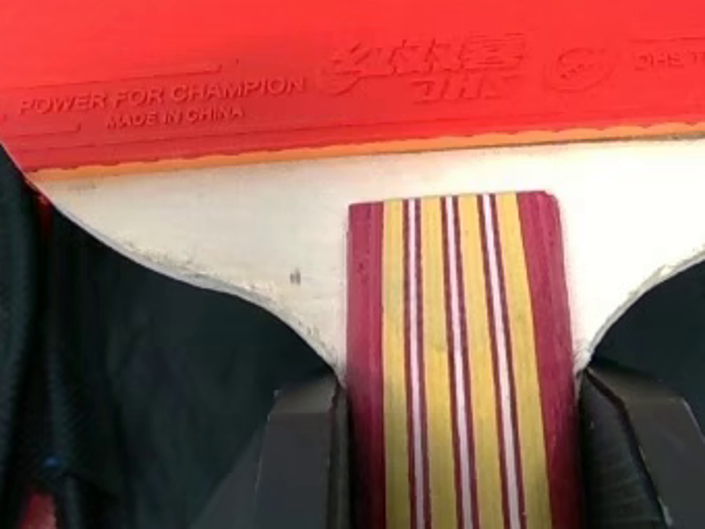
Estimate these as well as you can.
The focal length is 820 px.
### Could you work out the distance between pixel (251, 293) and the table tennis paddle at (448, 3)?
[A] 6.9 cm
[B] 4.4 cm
[B] 4.4 cm

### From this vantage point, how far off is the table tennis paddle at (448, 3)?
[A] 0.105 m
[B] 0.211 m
[A] 0.105 m

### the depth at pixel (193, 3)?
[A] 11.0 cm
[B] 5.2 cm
[A] 11.0 cm

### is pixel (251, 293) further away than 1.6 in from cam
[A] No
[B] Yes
[B] Yes

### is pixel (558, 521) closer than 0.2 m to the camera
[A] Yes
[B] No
[A] Yes

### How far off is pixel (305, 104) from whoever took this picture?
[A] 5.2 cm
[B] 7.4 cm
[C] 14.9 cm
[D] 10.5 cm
[D] 10.5 cm

